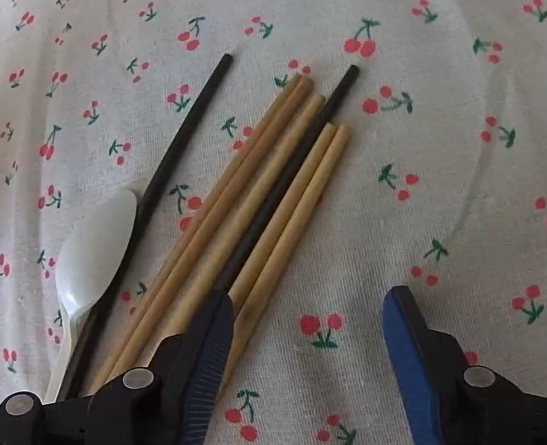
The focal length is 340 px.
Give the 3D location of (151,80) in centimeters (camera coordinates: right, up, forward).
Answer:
(-5.5, 6.1, 16.8)

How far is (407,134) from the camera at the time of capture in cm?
13.2

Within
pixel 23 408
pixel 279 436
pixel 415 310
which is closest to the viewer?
pixel 23 408

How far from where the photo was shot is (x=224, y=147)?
0.151 metres

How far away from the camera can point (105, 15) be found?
187 millimetres

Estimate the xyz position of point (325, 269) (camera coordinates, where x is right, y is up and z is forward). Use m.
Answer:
(0.017, -0.015, 0.133)

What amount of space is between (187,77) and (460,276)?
13.0 cm

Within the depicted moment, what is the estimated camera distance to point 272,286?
5.30 inches

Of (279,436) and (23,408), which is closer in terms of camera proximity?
(23,408)

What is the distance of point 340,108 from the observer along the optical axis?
0.463 feet

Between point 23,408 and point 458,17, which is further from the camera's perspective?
point 458,17

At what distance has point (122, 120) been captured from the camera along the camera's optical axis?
16.8 cm

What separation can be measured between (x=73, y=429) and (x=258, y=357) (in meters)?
0.073

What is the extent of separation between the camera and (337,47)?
5.75 inches

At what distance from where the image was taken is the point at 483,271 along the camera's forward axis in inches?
4.61

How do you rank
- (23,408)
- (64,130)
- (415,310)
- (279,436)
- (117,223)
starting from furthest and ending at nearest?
(64,130), (117,223), (279,436), (415,310), (23,408)

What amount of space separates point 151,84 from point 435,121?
0.118 metres

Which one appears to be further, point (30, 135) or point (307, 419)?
point (30, 135)

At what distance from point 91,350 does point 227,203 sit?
3.24 inches

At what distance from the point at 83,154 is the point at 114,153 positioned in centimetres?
1.9

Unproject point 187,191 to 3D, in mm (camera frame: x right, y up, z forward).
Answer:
(-32, 11, 153)

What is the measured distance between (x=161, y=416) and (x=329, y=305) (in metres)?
0.069

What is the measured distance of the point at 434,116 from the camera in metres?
0.131
